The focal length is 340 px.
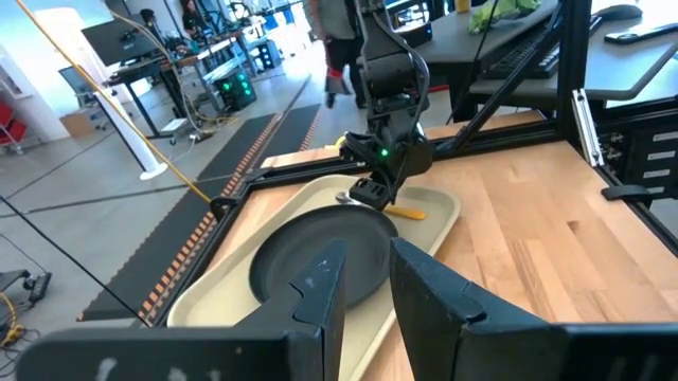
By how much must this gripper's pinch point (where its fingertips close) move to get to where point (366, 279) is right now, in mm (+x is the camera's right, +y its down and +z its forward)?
(28, 113, 419)

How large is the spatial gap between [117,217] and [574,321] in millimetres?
3599

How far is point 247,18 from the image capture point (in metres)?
5.60

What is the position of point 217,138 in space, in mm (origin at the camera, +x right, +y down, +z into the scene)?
(-1576, -713, 4354)

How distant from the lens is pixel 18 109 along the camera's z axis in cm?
537.0

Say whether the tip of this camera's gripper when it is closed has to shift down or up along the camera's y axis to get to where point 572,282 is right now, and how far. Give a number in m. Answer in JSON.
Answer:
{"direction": "down", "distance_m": 0.096}

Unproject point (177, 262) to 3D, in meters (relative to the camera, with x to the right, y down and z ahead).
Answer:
(-1.094, 0.460, 2.275)

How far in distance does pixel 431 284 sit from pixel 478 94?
959mm

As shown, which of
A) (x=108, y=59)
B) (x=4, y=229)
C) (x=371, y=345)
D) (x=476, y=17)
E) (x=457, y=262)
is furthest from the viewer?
(x=108, y=59)

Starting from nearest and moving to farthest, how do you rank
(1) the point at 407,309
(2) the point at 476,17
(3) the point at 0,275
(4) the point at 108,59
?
1. (1) the point at 407,309
2. (2) the point at 476,17
3. (3) the point at 0,275
4. (4) the point at 108,59

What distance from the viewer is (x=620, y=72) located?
2.460 ft

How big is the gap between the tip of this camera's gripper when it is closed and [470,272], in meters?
0.44

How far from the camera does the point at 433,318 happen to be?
72mm

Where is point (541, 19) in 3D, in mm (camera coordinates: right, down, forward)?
(594, -518, 1005)

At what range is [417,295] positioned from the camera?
82 millimetres

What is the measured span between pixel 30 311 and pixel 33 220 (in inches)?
71.88

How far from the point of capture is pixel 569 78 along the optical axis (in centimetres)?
63.8

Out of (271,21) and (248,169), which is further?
(271,21)

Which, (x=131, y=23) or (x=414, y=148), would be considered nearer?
(x=414, y=148)

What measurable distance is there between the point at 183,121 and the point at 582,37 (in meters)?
5.25

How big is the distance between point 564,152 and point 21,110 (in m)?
7.34

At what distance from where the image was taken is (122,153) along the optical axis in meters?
4.68

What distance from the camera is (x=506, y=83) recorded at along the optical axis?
0.68 metres

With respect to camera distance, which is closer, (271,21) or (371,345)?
(371,345)

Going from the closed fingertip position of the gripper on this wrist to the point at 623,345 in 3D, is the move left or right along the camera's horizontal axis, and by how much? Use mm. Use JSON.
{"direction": "right", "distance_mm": 19}

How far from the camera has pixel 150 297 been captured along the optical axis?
2043mm

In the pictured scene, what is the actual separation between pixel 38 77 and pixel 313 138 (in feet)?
15.53
